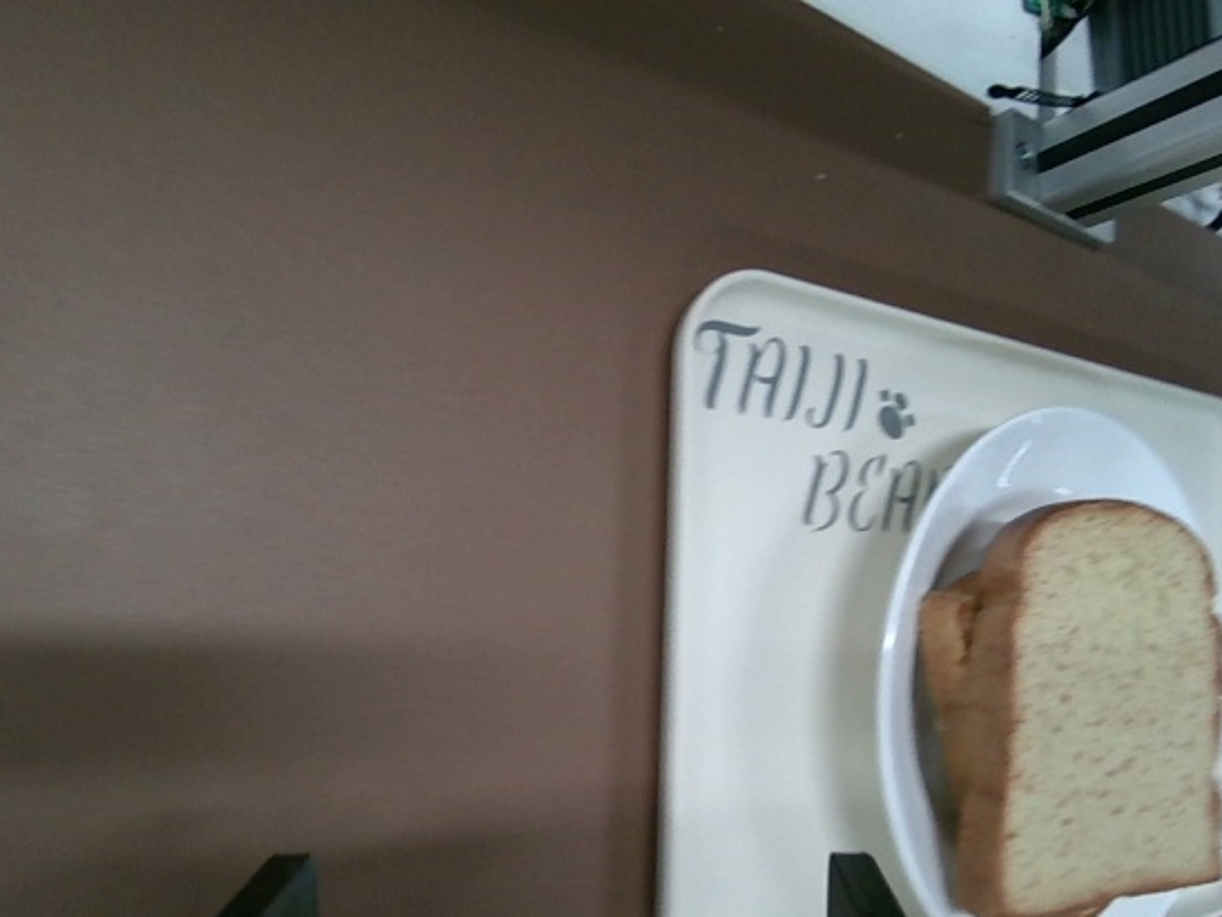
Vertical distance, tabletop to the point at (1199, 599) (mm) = 71
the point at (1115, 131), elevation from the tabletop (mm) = 43
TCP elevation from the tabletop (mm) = 89
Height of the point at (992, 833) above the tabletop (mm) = 50
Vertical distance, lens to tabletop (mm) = 238
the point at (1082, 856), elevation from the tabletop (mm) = 59
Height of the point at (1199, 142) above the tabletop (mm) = 72
